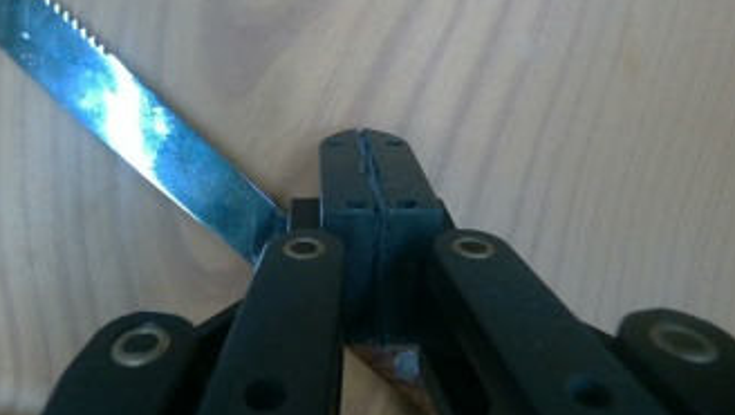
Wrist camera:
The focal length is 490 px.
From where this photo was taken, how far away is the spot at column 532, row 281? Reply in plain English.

Relative to the camera, the spot at column 532, row 281 sits at a depth of 2.7 inches.

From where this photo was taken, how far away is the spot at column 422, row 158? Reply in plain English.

Relative to the camera, the spot at column 422, row 158 sits at a depth of 4.4 inches.

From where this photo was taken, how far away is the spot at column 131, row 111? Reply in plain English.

Relative to the camera, the spot at column 131, row 111 sits at a depth of 4.0 inches.

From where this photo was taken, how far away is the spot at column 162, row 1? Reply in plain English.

Relative to the camera, the spot at column 162, row 1 sits at a depth of 4.0 inches.

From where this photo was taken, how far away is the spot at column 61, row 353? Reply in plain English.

Relative to the camera, the spot at column 61, row 353 sits at a depth of 4.2 inches.

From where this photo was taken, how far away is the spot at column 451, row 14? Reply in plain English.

Relative to the camera, the spot at column 451, row 14 sits at a depth of 4.3 inches.

